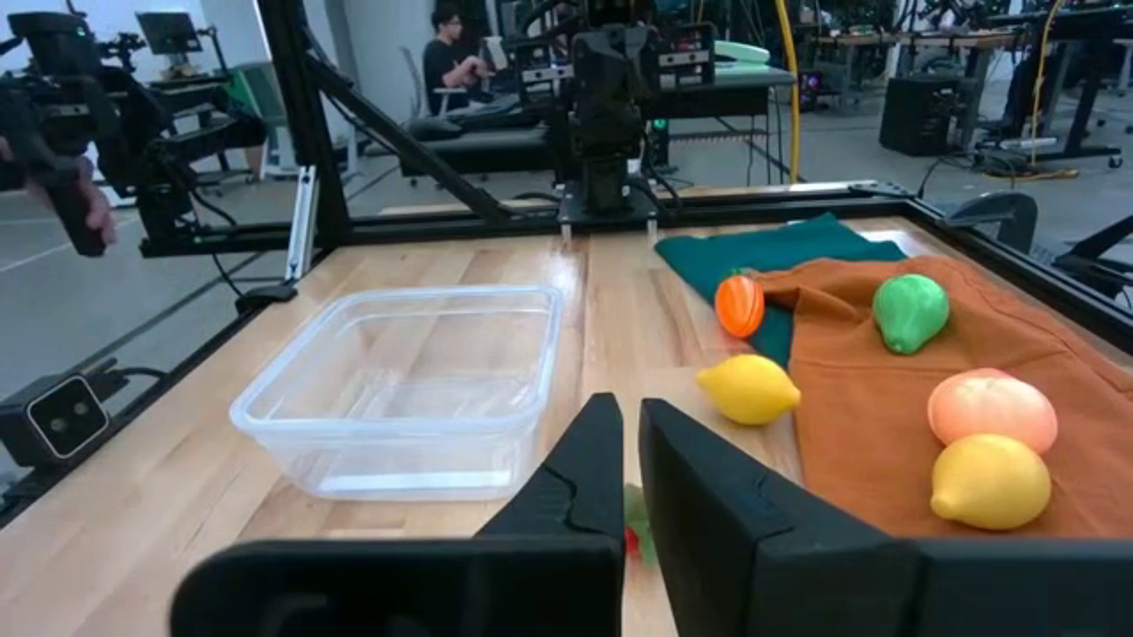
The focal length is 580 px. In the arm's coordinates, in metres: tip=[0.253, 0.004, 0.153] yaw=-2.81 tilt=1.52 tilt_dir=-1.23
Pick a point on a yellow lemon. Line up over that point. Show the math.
Yellow lemon: at (988, 471)
Where the gripper would land: below the picture
Gap right in the picture: about 0.180 m
Gap up in the picture: about 0.123 m
Picture right, in the arm's axes = (cos(yaw), sin(yaw)) = (cos(-2.81), sin(-2.81)) = (-0.946, -0.326)
Picture up, in the arm's axes = (-sin(yaw), cos(yaw)) = (0.326, -0.946)
Move = gap right * picture right + gap up * picture up = 0.180 * (-0.946, -0.326) + 0.123 * (0.326, -0.946) = (-0.130, -0.175) m
Target = tip + move = (0.253, 0.004) + (-0.130, -0.175) = (0.123, -0.171) m
Length of the move = sqrt((-0.130)^2 + (-0.175)^2) = 0.218 m
Already lined up (within 0.02 m)? 0.218 >= 0.02, so no
